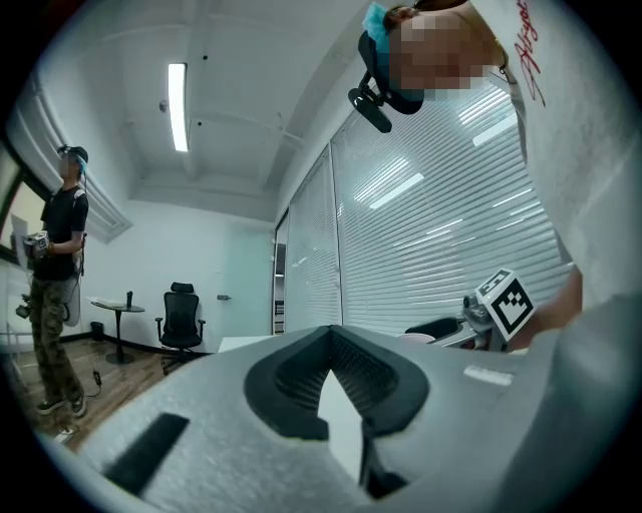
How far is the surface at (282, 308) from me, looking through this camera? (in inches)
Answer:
103.4 inches
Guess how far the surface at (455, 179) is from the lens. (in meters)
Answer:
0.408 meters
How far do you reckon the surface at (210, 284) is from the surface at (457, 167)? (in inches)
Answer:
122.2 inches
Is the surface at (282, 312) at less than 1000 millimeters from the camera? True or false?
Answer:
false
